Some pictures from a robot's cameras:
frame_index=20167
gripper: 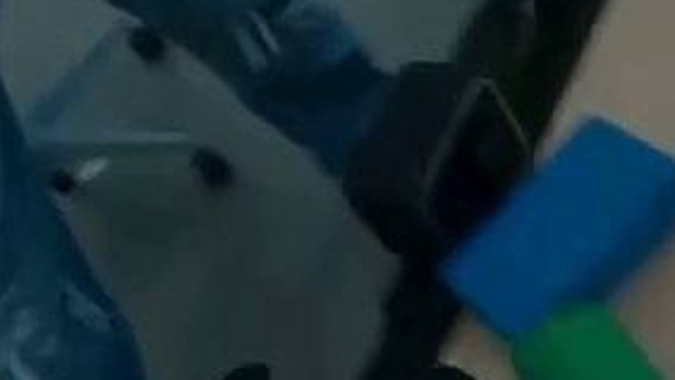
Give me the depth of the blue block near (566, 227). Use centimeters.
approx. 20.6 centimeters
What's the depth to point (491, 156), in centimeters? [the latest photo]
approx. 22.0 centimeters
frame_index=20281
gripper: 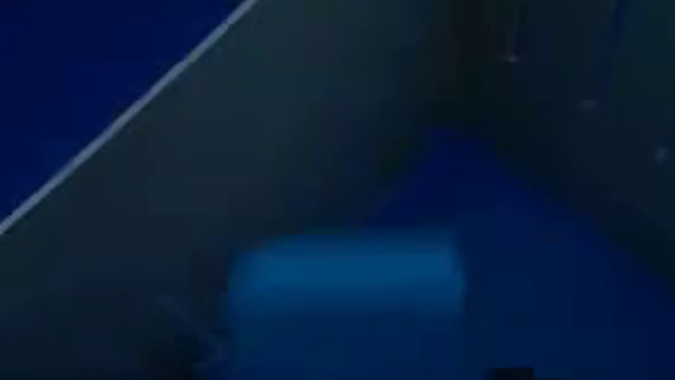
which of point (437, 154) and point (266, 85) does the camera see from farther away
point (437, 154)
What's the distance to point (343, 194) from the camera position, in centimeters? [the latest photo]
approx. 34.4 centimeters
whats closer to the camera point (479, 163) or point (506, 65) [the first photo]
point (479, 163)
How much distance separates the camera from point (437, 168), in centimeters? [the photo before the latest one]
approx. 20.6 centimeters
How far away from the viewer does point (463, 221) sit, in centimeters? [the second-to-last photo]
approx. 21.7 centimeters
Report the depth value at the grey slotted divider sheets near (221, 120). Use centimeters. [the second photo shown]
approx. 23.5 centimeters
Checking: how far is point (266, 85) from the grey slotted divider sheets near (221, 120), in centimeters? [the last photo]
approx. 1.9 centimeters
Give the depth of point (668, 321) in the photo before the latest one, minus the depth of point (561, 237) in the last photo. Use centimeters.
-16.1 centimeters
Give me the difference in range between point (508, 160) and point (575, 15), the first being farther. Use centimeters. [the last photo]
approx. 11.9 centimeters
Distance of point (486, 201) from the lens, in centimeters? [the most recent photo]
approx. 38.4 centimeters
